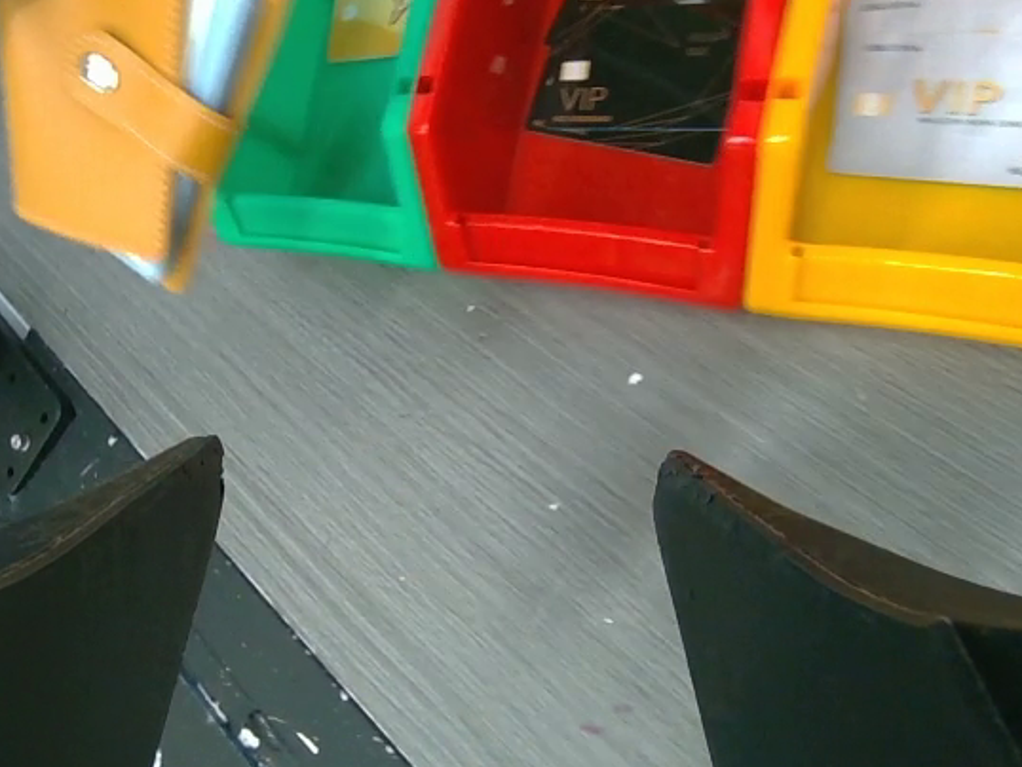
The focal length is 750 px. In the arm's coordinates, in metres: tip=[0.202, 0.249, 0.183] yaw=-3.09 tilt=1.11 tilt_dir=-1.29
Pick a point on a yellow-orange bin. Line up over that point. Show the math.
Yellow-orange bin: at (910, 255)
Where the gripper would land: (613, 487)
Offset right in the picture ≈ 0.105 m
Offset up in the picture ≈ 0.069 m
Picture right, in the arm's axes = (cos(yaw), sin(yaw)) = (cos(-3.09), sin(-3.09)) = (-0.999, -0.052)
Picture up, in the arm's axes = (-sin(yaw), cos(yaw)) = (0.052, -0.999)
Move = offset right * picture right + offset up * picture up = 0.105 * (-0.999, -0.052) + 0.069 * (0.052, -0.999) = (-0.101, -0.074) m
New position = tip + move = (0.202, 0.249) + (-0.101, -0.074) = (0.101, 0.175) m
Length of the move = sqrt((-0.101)^2 + (-0.074)^2) = 0.125 m
Lined up already (within 0.02 m)? 0.125 >= 0.02, so no
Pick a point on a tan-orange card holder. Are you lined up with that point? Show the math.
Tan-orange card holder: at (105, 126)
Where the gripper would land: (613, 487)
Offset right in the picture ≈ -0.112 m
Offset up in the picture ≈ 0.102 m
Picture right, in the arm's axes = (cos(yaw), sin(yaw)) = (cos(-3.09), sin(-3.09)) = (-0.999, -0.052)
Picture up, in the arm's axes = (-sin(yaw), cos(yaw)) = (0.052, -0.999)
Move = offset right * picture right + offset up * picture up = -0.112 * (-0.999, -0.052) + 0.102 * (0.052, -0.999) = (0.117, -0.096) m
New position = tip + move = (0.202, 0.249) + (0.117, -0.096) = (0.319, 0.153) m
Length of the move = sqrt(0.117^2 + (-0.096)^2) = 0.151 m
Lined up (within 0.02 m)? 0.151 >= 0.02, so no
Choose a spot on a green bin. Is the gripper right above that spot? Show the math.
Green bin: at (320, 179)
Where the gripper would land: (613, 487)
Offset right in the picture ≈ -0.141 m
Offset up in the picture ≈ 0.155 m
Picture right, in the arm's axes = (cos(yaw), sin(yaw)) = (cos(-3.09), sin(-3.09)) = (-0.999, -0.052)
Picture up, in the arm's axes = (-sin(yaw), cos(yaw)) = (0.052, -0.999)
Move = offset right * picture right + offset up * picture up = -0.141 * (-0.999, -0.052) + 0.155 * (0.052, -0.999) = (0.149, -0.148) m
New position = tip + move = (0.202, 0.249) + (0.149, -0.148) = (0.351, 0.101) m
Length of the move = sqrt(0.149^2 + (-0.148)^2) = 0.210 m
Lined up (within 0.02 m)? 0.210 >= 0.02, so no
